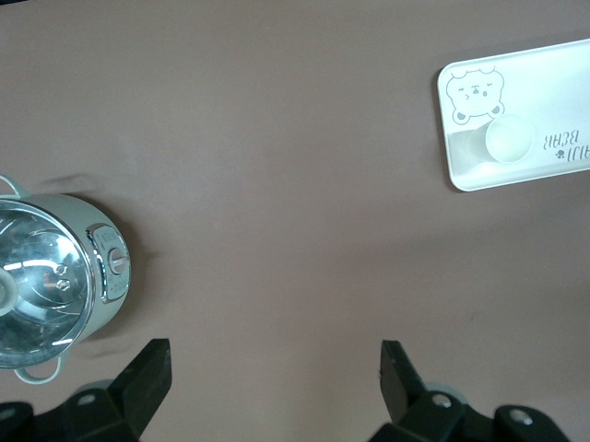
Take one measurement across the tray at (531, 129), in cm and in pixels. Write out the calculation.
Real size ~ 22.1 cm
Opposite edges: (510, 54), (532, 179)
Size in pixels = sqrt((532 - 510)**2 + (179 - 54)**2) = 127 px
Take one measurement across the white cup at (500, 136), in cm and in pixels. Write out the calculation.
Real size ~ 7.1 cm
Opposite edges: (500, 116), (500, 162)
Size in pixels = 162 - 116 = 46 px
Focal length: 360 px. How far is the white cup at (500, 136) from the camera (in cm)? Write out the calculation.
Depth = focal length * real size / size in pixels = 360 * 7.1 / 46 = 55.6 cm
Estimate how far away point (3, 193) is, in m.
0.609
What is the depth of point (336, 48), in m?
0.606
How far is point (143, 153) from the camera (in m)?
0.613
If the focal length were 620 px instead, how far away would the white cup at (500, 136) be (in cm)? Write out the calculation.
Depth = focal length * real size / size in pixels = 620 * 7.1 / 46 = 95.7 cm
